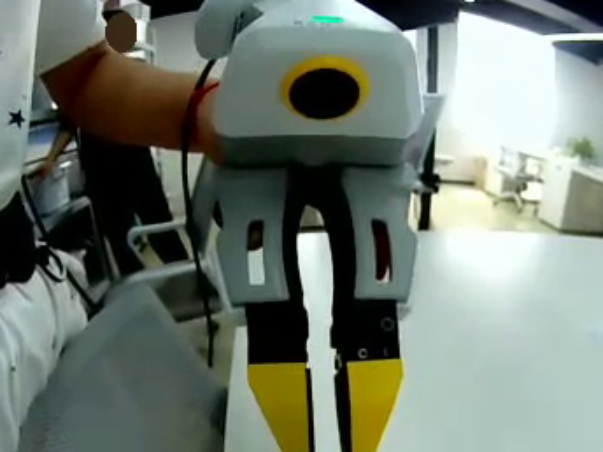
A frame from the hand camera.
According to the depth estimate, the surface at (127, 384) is 0.29 metres from the camera.
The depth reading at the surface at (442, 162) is 2.35 metres.
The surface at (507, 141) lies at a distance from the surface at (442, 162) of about 2.97 metres.
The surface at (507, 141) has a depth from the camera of 4.51 metres.
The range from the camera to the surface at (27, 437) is 0.17 metres.
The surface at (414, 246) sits 0.14 metres from the camera.
